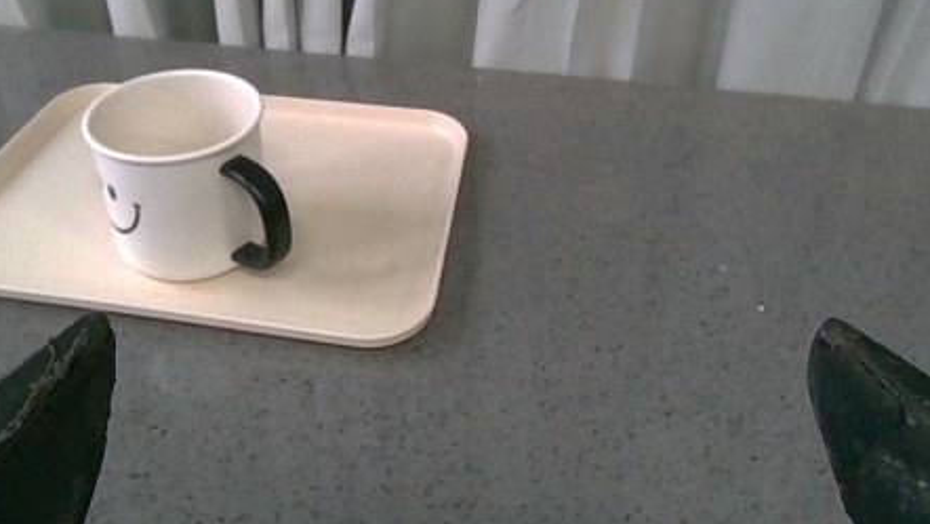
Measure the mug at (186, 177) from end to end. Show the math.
Physical size ~ 12.3 cm
Edges: (161, 71), (210, 276)
Size in pixels = sqrt((210 - 161)**2 + (276 - 71)**2) = 211 px
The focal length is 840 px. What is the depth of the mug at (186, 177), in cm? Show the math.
Depth = focal length * physical size / size in pixels = 840 * 12.3 / 211 = 49.0 cm
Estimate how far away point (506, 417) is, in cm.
38.6
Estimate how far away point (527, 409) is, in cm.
39.0
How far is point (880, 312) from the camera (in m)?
0.442
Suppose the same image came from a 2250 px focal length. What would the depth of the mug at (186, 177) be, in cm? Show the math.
Depth = focal length * physical size / size in pixels = 2250 * 12.3 / 211 = 131.2 cm
